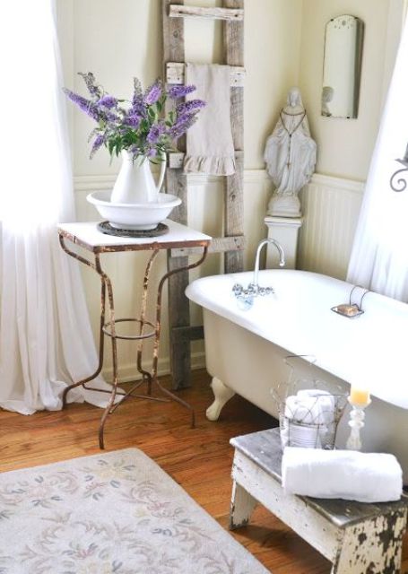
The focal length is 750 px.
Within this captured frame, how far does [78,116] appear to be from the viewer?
3.47m

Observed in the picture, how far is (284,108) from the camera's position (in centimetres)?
397

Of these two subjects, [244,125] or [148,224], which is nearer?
[148,224]

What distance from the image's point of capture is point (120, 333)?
383 cm

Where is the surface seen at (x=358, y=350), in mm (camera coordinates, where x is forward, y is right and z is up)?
(3416, 702, -288)

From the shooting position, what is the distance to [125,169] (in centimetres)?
311

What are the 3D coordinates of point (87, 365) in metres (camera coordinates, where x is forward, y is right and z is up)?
(3.61, -0.56, -0.38)

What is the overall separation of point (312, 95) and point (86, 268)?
150cm

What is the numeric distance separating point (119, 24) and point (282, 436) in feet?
6.91

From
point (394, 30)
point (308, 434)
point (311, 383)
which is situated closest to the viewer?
point (308, 434)

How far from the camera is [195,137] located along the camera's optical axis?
3.69 meters

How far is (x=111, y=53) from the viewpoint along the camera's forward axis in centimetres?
349

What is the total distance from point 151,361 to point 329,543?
1927mm

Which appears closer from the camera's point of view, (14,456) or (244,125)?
(14,456)

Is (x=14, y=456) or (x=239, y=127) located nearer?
(x=14, y=456)

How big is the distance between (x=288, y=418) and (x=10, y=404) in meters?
1.60

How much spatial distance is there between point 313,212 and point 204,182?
61 centimetres

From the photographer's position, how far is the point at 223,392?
11.2 ft

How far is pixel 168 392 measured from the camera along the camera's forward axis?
345cm

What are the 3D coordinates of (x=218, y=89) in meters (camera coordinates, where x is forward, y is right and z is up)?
(3.70, 0.07, 0.98)

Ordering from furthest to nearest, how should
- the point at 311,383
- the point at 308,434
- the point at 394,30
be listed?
the point at 394,30 → the point at 311,383 → the point at 308,434

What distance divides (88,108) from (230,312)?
1.01m

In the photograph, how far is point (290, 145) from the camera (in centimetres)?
393
